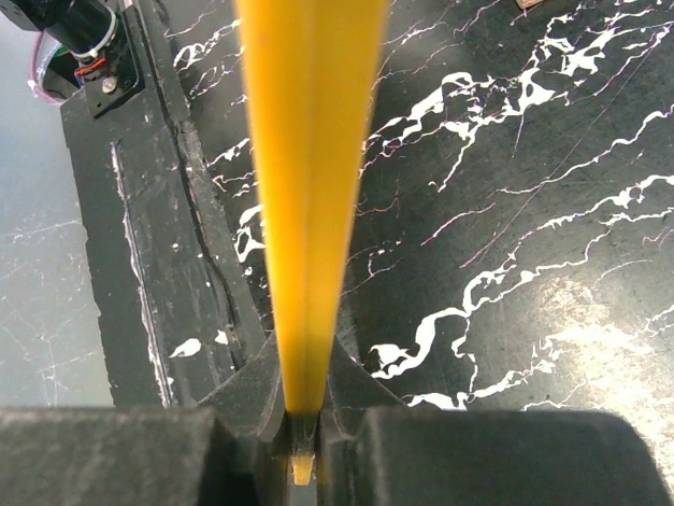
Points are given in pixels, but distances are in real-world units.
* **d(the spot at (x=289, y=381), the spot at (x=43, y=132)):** 22.2in.
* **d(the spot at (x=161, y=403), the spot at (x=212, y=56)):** 12.5in.
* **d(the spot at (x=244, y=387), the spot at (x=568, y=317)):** 9.5in.
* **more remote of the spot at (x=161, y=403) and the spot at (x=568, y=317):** The spot at (x=161, y=403).
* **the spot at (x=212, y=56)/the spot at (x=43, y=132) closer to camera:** The spot at (x=212, y=56).
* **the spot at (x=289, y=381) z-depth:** 3.2in.
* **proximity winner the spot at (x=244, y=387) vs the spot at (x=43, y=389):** The spot at (x=244, y=387).
